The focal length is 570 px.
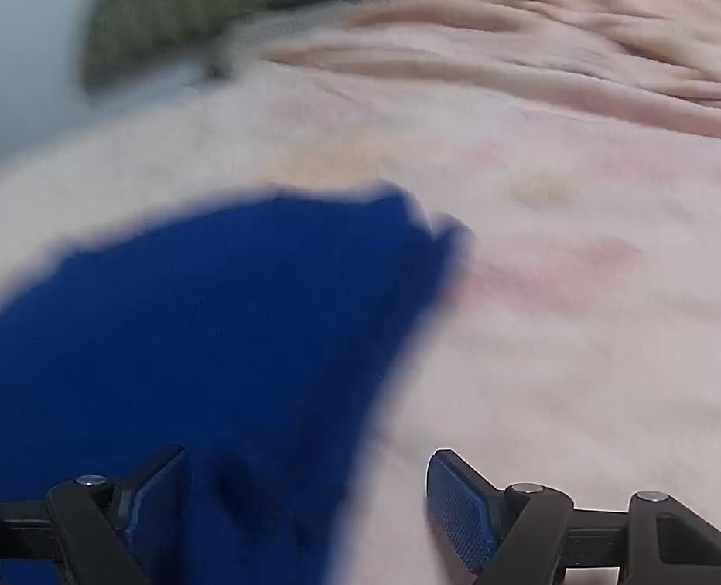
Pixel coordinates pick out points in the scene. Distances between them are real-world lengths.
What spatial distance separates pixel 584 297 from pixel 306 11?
119.5cm

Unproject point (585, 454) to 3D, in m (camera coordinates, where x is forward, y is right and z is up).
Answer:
(0.158, 0.068, -0.047)

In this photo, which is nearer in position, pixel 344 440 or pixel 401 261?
pixel 344 440

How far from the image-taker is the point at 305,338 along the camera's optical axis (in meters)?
0.21

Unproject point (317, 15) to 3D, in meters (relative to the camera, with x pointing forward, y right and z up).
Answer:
(1.128, -0.082, 0.593)

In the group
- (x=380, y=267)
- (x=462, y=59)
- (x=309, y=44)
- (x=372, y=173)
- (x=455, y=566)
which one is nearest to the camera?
(x=455, y=566)

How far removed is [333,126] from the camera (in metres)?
0.41

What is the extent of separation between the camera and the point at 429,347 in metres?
0.21

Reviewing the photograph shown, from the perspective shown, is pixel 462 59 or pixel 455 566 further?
pixel 462 59

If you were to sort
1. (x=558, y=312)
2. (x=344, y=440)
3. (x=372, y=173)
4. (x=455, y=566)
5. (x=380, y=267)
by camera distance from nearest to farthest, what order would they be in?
(x=455, y=566), (x=344, y=440), (x=558, y=312), (x=380, y=267), (x=372, y=173)

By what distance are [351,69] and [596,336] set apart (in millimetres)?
390

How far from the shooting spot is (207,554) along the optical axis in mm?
138

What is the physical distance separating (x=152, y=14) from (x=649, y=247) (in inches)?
53.67

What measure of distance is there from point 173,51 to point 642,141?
132.3 cm

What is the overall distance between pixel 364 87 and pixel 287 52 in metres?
0.19

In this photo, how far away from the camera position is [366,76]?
1.587 feet

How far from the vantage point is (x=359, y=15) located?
0.59 m

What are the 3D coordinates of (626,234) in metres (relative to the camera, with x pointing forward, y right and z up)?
(0.228, 0.114, 0.026)

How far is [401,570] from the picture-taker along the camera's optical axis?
0.476 feet

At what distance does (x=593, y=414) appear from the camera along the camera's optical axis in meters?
0.17

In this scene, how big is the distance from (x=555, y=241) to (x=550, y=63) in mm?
198

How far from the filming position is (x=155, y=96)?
1370 mm

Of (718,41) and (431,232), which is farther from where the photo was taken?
(718,41)
